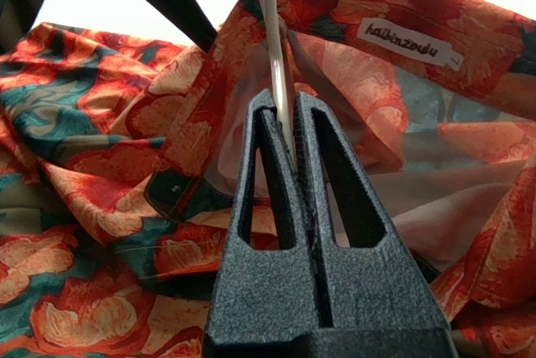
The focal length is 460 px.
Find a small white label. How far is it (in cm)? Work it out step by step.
Pixel: (385, 34)
Edge pixels: (359, 25), (461, 62)
Size in the image = sqrt((461 - 359)^2 + (62 - 25)^2) = 109 px
Physical size: about 5.2 cm
Distance from the camera = focal length * physical size / size in the image = 460 * 5.2 / 109 = 21.9 cm
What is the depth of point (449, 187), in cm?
24.1
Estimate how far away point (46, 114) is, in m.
0.341
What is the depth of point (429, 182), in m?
0.244
